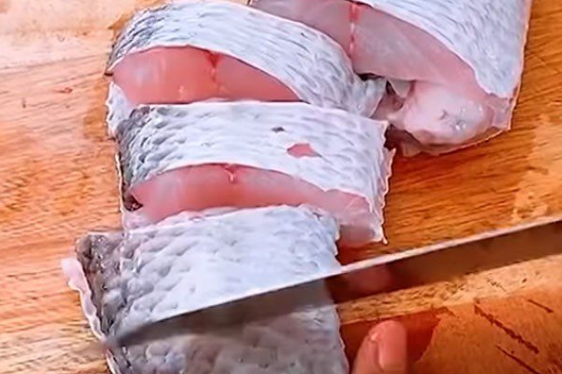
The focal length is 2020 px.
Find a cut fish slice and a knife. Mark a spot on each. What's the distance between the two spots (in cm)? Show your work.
Cut fish slice: pixel (206, 279), depth: about 72.3 cm
Knife: pixel (380, 277), depth: about 69.4 cm
Difference in the image plane: about 6.1 cm
Depth difference = 72.3 - 69.4 = 2.9 cm
Total distance = sqrt(difference in the image plane^2 + depth difference^2) = sqrt(6.1^2 + 2.9^2) = 6.8 cm
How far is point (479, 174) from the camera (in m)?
0.832
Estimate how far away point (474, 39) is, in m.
0.814
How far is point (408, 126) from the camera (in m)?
0.828
